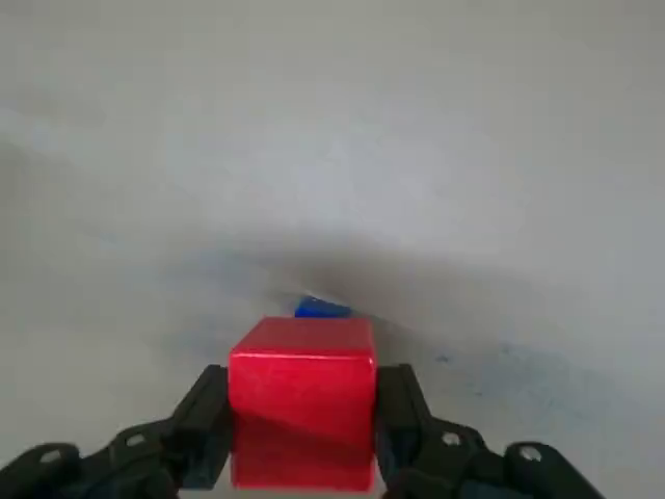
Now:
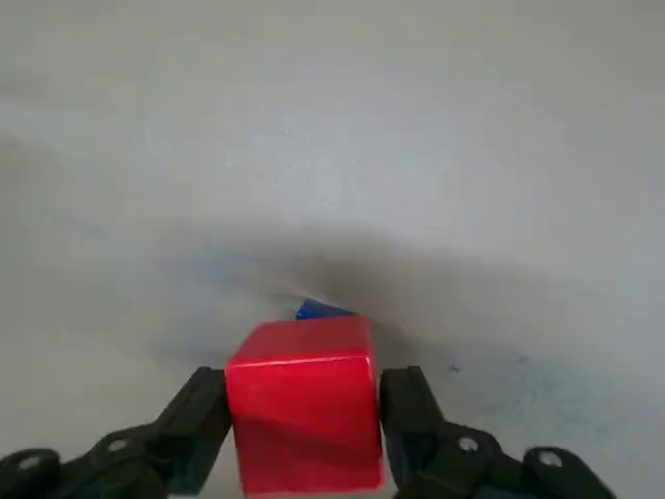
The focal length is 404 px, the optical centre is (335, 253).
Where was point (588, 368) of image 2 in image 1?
[569, 357]
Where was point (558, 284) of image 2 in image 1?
[540, 280]
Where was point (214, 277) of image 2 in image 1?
[220, 278]
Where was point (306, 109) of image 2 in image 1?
[304, 120]
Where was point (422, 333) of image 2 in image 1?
[415, 327]
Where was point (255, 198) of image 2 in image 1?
[257, 203]
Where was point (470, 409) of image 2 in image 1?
[460, 397]
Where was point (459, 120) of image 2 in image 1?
[446, 129]
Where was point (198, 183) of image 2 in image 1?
[204, 190]
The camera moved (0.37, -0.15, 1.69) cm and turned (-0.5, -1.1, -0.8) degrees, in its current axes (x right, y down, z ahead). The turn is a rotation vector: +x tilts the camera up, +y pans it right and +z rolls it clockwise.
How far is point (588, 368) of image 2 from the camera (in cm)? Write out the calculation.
Match in image 1: (569, 357)
Lens distortion: small
Without the rotation = (569, 357) rotated by (0.5, 1.1, 0.8) degrees = (577, 358)
Disparity in x = 577 - 588 = -11 px
Pixels from centre = 577 - 335 = 242 px
Depth = (focal length * move right - pixels from centre * move ahead) / disparity = (404 * 0.37 - 242 * 1.69) / (-11) = (149.48 - 408.98) / (-11) = -259.5 / (-11) = 23.6 cm
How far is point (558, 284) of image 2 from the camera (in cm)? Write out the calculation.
Match in image 1: (540, 280)
Lens distortion: small
Without the rotation = (540, 280) rotated by (0.5, 1.1, 0.8) degrees = (549, 280)
Disparity in x = 549 - 558 = -9 px, too small to triangulate
Depth by eye ≈ 23.1 cm
